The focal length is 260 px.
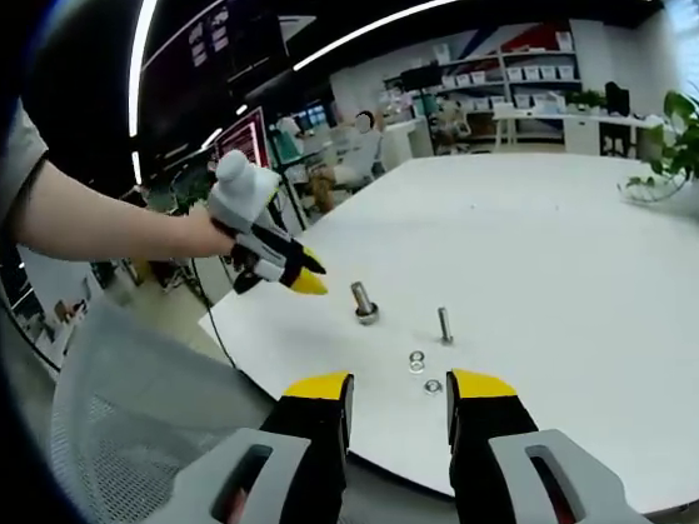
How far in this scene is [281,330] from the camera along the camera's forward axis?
1.506ft

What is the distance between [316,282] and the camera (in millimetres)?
332

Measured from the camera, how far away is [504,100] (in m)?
3.631

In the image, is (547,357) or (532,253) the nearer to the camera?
(547,357)

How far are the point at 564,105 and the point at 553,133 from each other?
1734 millimetres

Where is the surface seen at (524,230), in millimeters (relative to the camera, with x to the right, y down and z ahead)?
(352, -64, 450)

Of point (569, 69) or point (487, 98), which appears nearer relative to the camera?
point (569, 69)

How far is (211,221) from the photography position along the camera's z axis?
10.99 inches

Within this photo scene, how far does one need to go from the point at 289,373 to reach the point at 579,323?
41.5 centimetres

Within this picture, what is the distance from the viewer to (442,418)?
233 mm

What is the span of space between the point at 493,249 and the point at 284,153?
2.184 m

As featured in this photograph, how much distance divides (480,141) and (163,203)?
615.2 cm

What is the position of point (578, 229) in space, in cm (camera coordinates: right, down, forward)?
(45.5, -6.5, 38.2)

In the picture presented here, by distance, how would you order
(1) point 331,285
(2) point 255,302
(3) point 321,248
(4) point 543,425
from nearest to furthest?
(4) point 543,425 < (1) point 331,285 < (2) point 255,302 < (3) point 321,248

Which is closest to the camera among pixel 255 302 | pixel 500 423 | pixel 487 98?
pixel 500 423

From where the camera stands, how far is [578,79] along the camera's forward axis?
7.763 ft

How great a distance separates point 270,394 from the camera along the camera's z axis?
1.114ft

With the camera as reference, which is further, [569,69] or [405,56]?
[405,56]

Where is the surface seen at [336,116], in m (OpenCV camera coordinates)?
(-0.388, -3.369, 5.531)

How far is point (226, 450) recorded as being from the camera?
55 millimetres

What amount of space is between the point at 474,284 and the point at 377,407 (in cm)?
24.2

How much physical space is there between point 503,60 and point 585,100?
7.883ft

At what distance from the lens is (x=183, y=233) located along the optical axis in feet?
0.849
